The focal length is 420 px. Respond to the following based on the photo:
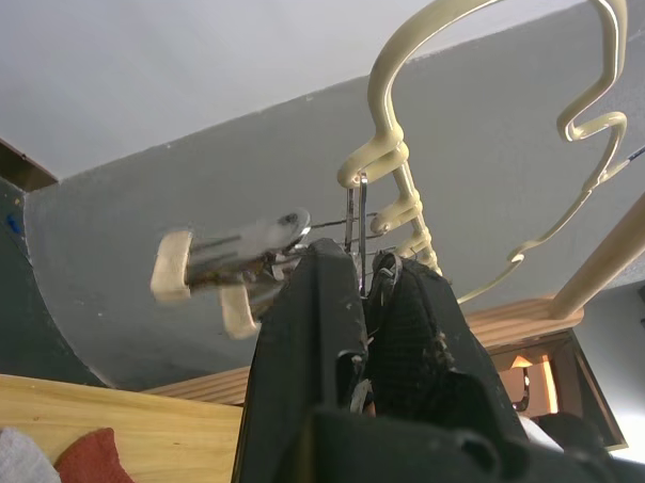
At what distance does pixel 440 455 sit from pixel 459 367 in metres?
0.018

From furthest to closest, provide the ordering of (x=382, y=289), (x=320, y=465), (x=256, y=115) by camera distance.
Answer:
(x=256, y=115) → (x=382, y=289) → (x=320, y=465)

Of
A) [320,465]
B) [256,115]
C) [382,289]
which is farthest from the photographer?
[256,115]

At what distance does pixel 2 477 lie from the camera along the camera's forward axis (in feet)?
0.823

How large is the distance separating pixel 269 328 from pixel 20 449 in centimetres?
29.2

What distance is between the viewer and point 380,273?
9.3 cm

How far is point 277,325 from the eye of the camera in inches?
2.77

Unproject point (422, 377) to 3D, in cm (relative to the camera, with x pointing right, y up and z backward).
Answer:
(1.6, -2.2, -6.8)

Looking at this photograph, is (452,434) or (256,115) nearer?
(452,434)

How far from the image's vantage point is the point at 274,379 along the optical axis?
0.218 feet

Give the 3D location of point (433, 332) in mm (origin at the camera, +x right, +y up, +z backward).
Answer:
(19, -15, -71)

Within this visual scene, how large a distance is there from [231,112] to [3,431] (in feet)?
2.593

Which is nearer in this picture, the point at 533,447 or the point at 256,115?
the point at 533,447

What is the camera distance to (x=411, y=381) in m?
0.070

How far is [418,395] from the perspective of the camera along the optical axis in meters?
0.068

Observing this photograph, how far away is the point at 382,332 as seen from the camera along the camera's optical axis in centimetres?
8.4

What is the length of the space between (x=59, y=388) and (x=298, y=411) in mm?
321

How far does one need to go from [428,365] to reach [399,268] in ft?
0.084

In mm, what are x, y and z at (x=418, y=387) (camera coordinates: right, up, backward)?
(16, -24, -69)

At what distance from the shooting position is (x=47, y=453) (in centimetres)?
27.6

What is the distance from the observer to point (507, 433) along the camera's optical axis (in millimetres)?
64

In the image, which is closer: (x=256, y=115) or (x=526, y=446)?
(x=526, y=446)

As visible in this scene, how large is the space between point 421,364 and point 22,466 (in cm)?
30.4
